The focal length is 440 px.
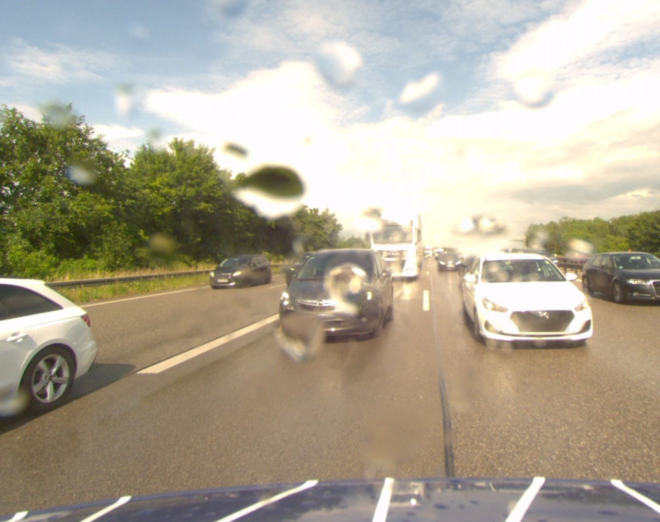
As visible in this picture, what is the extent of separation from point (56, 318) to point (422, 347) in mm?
5166

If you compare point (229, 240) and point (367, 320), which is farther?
point (229, 240)

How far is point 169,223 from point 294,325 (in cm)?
2667

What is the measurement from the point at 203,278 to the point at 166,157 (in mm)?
10487

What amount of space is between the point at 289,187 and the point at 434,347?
1665 inches

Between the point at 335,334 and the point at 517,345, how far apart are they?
294 cm

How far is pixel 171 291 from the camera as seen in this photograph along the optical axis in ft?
73.9

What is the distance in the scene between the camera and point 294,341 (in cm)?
744

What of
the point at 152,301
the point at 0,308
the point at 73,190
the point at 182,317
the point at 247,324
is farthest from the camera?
the point at 73,190

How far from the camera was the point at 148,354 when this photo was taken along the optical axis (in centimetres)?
800

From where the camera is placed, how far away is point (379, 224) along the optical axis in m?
23.7

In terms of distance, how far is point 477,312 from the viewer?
22.9ft

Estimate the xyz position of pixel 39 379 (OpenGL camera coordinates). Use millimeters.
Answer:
(-2776, -1149, -4776)

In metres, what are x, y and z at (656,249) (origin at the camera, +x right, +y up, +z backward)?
(47.31, 1.65, -57.76)

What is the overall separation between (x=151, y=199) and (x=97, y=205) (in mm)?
3140

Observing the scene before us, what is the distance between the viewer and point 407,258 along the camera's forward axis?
23567 millimetres

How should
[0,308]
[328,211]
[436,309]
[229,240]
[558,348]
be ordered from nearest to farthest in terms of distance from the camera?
1. [0,308]
2. [558,348]
3. [436,309]
4. [229,240]
5. [328,211]

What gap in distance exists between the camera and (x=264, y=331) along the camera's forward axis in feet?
32.6

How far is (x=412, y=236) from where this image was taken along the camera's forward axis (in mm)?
24670

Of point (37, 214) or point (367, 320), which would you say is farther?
point (37, 214)

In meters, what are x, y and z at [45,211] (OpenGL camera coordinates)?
(-12.32, 2.21, -21.57)

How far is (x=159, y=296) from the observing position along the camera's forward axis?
19.6 meters
